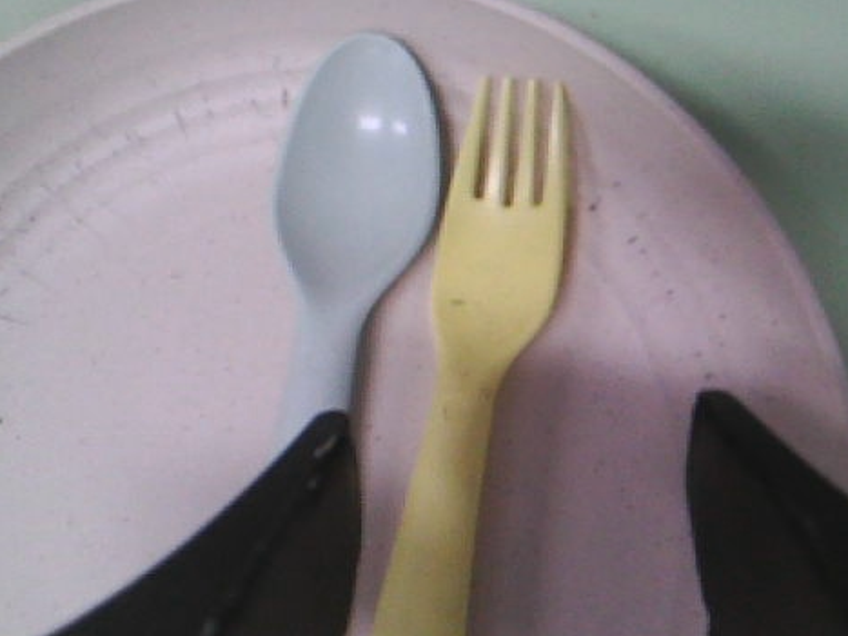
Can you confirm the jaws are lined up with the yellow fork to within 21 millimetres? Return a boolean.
true
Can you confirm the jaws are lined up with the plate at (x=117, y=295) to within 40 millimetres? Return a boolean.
false
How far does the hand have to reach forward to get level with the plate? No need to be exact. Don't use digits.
sixty-seven millimetres
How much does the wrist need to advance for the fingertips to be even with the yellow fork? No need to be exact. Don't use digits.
seventy-one millimetres
